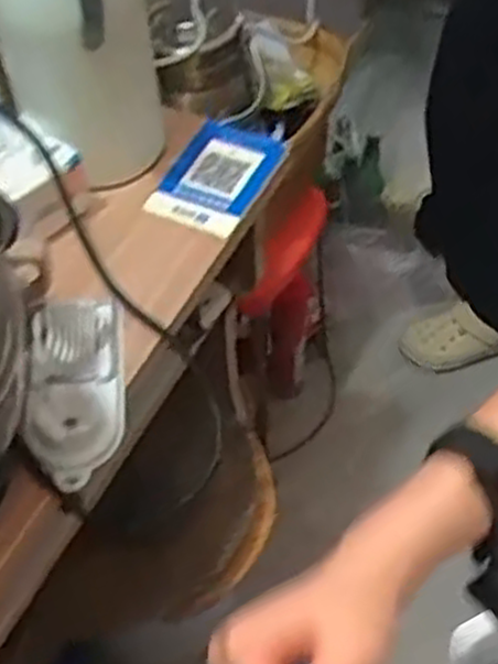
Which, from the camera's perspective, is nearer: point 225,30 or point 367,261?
point 225,30

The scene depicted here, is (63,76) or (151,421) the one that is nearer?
(63,76)

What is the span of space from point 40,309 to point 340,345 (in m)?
0.941

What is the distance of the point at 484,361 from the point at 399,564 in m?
1.379

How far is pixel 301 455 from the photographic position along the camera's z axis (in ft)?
5.120

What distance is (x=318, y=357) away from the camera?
1.659m

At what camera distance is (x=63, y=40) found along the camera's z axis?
0.816 m

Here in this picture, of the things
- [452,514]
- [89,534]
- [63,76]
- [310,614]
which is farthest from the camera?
[89,534]

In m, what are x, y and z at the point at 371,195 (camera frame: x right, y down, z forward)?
(0.239, -0.254, 1.708)

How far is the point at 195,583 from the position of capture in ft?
3.320

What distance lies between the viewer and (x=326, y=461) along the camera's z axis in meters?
1.563

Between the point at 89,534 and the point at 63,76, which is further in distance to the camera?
the point at 89,534

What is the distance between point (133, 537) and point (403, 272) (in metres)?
0.898

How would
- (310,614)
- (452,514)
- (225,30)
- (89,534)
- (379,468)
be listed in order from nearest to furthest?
(310,614) < (452,514) < (89,534) < (225,30) < (379,468)

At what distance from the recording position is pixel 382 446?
1614mm

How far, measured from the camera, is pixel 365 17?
6.302 feet

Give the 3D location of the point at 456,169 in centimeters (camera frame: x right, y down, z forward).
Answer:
(32.9, -24.9, 139.9)

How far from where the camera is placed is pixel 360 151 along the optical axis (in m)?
1.673

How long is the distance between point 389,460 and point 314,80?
72.4 centimetres

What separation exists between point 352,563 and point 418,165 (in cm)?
153.4

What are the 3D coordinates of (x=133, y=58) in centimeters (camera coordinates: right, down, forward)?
(-10.2, -23.8, 81.3)

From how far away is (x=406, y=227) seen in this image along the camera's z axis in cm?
174.0

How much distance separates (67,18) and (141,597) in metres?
0.619
